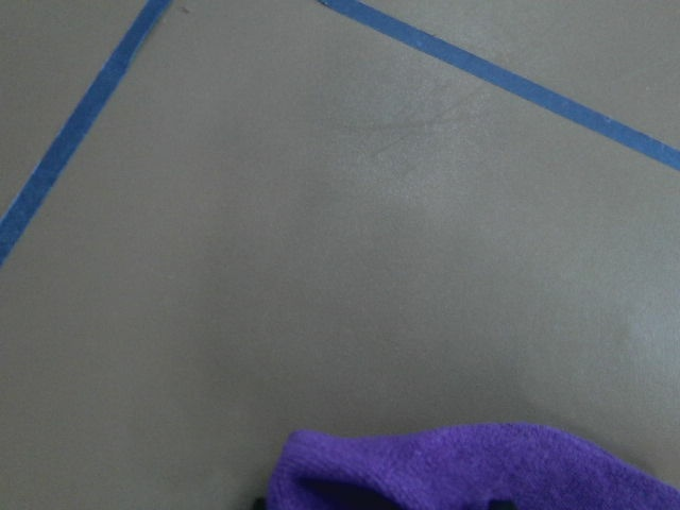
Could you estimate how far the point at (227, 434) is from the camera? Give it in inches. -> Around 7 in
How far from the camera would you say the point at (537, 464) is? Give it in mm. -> Around 174 mm
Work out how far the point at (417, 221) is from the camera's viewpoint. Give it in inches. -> Around 8 in
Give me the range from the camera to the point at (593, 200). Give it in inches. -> Around 9 in
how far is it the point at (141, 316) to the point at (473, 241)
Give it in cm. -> Around 14 cm
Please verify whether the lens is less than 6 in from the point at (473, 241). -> No
